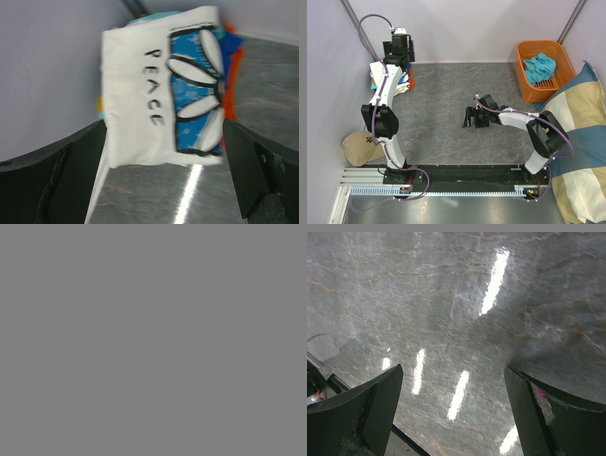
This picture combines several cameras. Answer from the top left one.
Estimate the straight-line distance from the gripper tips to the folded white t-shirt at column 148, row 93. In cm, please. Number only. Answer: 21.9
